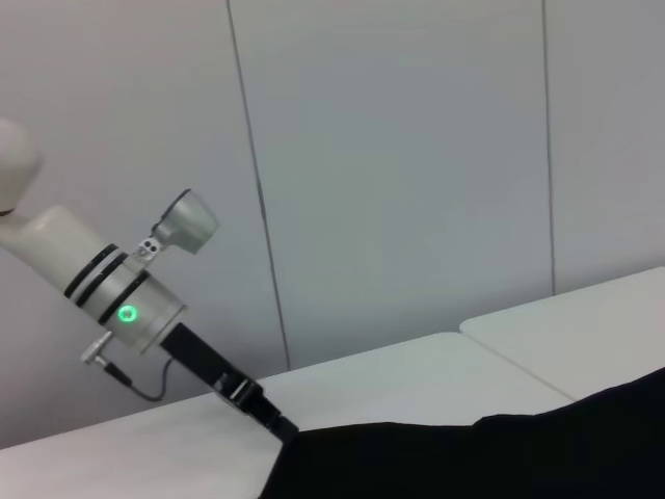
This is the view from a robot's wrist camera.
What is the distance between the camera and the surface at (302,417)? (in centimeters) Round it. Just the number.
64
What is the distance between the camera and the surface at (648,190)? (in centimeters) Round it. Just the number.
88
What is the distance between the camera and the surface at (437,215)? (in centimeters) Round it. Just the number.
82
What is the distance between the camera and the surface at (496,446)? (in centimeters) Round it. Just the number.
54
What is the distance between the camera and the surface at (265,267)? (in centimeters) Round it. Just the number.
78
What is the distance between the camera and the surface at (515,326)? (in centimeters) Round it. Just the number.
78
